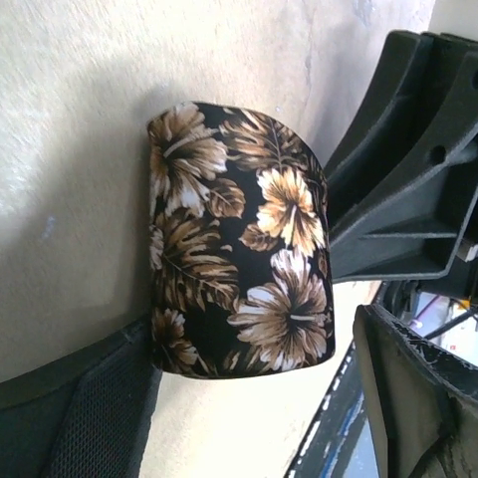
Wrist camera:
Q1. will need to grip the fabric at x=239, y=241, how wide is it
(Unit: m) A rough figure will do. Digits only.
A1. 0.05

